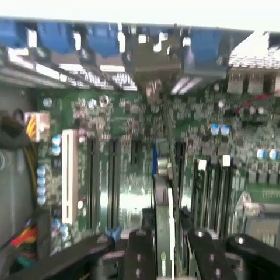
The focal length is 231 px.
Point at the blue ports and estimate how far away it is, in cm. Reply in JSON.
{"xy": [57, 38], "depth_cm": 9.2}
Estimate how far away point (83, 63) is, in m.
0.107
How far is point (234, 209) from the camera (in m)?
0.226
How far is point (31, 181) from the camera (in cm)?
22.0
